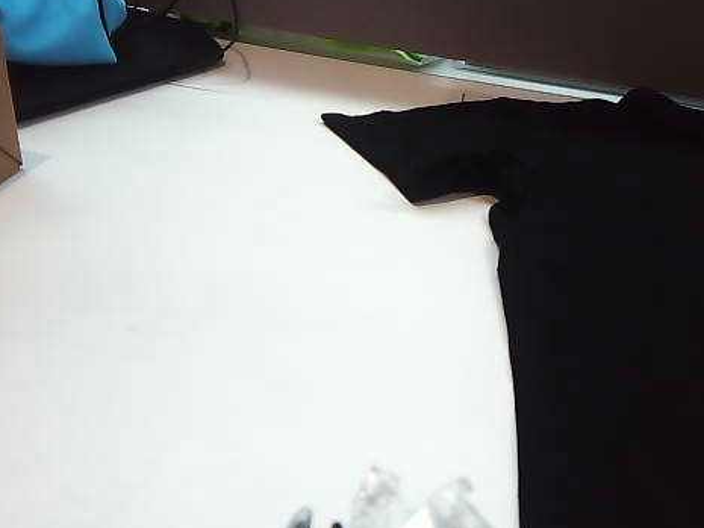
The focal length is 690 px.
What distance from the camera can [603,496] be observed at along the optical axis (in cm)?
27.1

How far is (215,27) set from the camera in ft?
2.381

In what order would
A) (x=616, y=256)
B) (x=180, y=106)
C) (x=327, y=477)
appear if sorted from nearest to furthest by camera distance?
(x=327, y=477) → (x=616, y=256) → (x=180, y=106)

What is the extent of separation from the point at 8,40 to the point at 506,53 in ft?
1.452

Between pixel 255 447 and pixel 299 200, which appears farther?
pixel 299 200

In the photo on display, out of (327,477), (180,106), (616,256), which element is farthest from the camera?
(180,106)

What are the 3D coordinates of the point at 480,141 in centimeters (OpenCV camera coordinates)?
(10.2, -9.7, 53.9)

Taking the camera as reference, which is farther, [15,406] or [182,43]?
[182,43]

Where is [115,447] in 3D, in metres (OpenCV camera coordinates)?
(-0.092, 0.071, 0.273)

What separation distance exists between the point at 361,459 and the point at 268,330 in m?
0.090

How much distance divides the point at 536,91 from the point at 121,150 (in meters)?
0.414

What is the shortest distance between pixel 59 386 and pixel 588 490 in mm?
223

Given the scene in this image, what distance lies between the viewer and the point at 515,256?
416mm

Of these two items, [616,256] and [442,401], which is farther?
[616,256]

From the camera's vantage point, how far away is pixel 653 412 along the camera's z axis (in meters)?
0.314

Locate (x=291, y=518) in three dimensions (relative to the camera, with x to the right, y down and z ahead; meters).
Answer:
(-0.022, 0.093, 0.253)

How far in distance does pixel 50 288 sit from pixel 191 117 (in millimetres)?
233

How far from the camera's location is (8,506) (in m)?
0.248

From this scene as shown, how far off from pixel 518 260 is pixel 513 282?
0.92 inches

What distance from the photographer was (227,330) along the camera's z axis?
13.31 inches

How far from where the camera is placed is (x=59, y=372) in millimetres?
304

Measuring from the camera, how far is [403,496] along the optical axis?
26.5 cm

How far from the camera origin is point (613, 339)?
14.03 inches
